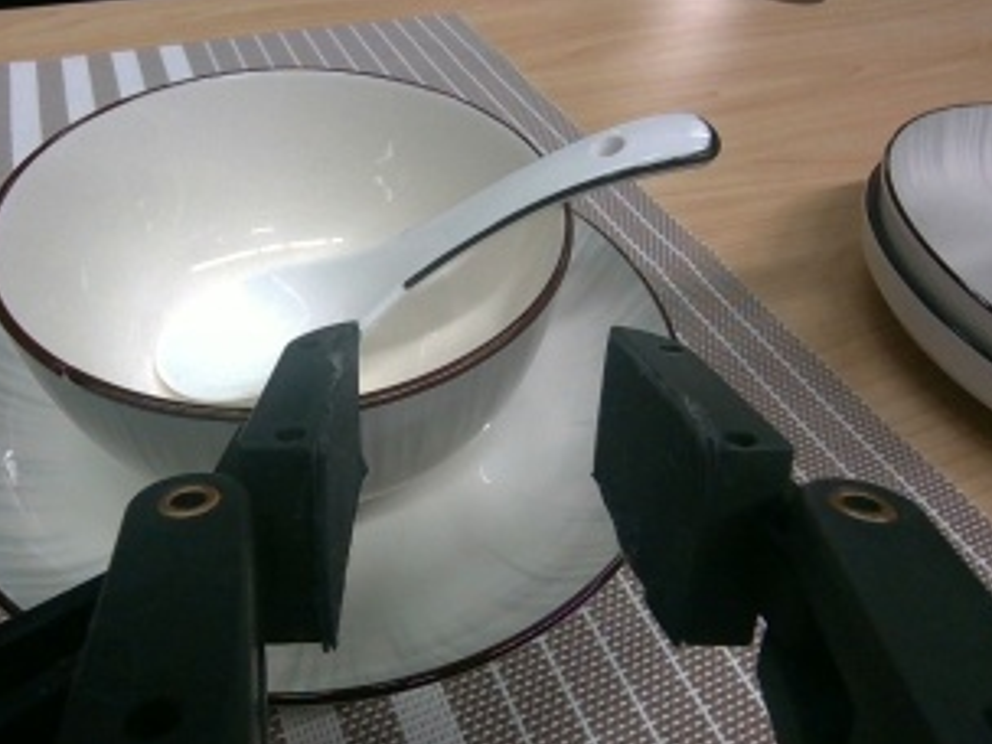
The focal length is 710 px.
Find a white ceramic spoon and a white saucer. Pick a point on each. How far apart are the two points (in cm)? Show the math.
White ceramic spoon: pixel (223, 337), depth ≈ 18.1 cm
White saucer: pixel (481, 549), depth ≈ 17.0 cm
Difference across the image ≈ 8.2 cm
Depth difference = 18.1 - 17.0 = 1.1 cm
Straight-line distance = √(difference across the image² + depth difference²) = √(8.2² + 1.1²) = 8.3 cm
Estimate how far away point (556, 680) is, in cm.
15.3
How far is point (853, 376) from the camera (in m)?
0.22
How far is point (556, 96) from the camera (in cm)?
33.6
